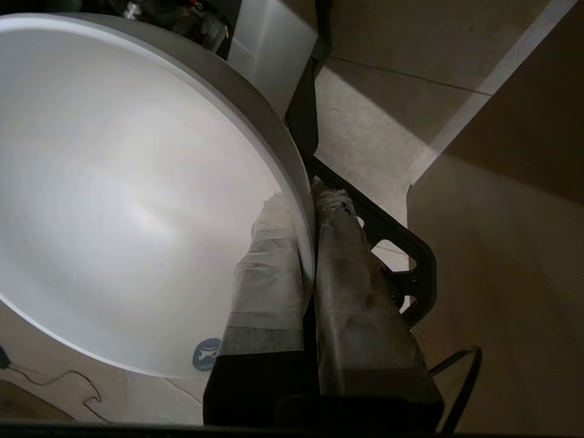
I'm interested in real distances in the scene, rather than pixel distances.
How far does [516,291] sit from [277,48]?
1.063 feet

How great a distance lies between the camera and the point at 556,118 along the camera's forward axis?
40.4cm

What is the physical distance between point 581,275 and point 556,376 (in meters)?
0.073

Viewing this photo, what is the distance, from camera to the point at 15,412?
1434mm

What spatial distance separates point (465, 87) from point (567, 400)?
0.507 m

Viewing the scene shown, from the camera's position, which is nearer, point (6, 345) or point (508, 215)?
point (508, 215)

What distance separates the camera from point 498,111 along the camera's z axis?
1.758ft

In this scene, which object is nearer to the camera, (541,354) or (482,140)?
(541,354)

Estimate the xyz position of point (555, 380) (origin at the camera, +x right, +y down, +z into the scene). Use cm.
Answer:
(16.2, 10.0, 24.6)

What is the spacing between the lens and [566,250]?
29.7cm

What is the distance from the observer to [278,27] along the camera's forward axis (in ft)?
1.315

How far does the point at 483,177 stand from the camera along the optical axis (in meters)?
0.475

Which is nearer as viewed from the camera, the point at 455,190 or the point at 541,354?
the point at 541,354

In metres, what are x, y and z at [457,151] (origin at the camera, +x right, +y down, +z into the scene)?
(0.243, -0.099, 0.588)

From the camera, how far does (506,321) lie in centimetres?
31.5

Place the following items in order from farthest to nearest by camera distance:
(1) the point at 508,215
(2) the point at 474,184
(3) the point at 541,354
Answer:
1. (2) the point at 474,184
2. (1) the point at 508,215
3. (3) the point at 541,354

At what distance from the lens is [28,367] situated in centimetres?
129.0

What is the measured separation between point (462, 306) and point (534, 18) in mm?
443

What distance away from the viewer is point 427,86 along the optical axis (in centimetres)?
62.6

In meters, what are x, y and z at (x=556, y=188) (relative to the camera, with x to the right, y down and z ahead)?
(0.227, -0.026, 0.344)

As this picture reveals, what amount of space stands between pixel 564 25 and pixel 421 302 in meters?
0.427

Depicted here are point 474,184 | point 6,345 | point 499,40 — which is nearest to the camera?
point 474,184

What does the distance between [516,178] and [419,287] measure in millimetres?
200
